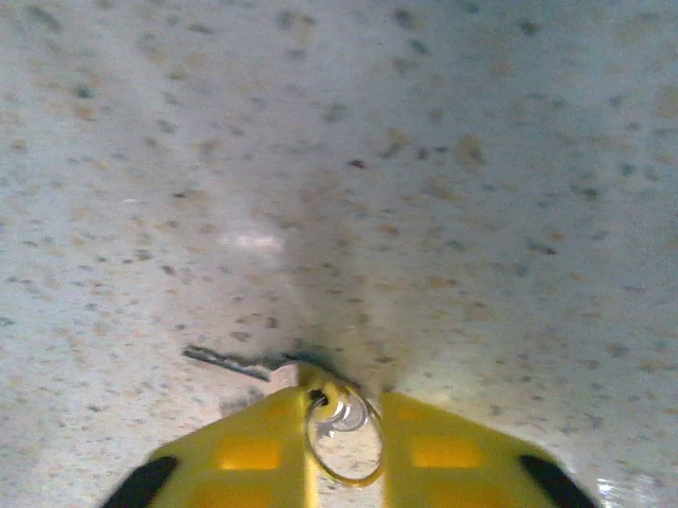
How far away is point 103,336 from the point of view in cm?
10.4

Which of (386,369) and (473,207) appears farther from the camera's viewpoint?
(386,369)

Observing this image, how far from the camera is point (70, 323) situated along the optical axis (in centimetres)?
10.4

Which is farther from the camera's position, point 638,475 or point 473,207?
point 638,475

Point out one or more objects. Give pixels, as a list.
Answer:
- key ring [344, 450]

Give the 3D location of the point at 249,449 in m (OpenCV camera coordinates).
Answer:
(-0.016, 0.033, 0.071)

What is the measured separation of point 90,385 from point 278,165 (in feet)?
0.318

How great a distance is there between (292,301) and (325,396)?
0.079 feet

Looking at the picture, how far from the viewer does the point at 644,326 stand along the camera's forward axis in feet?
0.222

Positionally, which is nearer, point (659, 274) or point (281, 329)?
point (659, 274)

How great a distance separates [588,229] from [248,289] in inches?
2.38

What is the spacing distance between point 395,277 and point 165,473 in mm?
47

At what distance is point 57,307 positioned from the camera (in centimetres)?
10.2

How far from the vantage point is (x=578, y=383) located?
78mm

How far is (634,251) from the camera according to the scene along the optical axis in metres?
0.061

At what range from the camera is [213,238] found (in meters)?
0.078

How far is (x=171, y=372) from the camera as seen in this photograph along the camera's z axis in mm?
106

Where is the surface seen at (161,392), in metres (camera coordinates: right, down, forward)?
(-0.049, 0.037, 0.112)
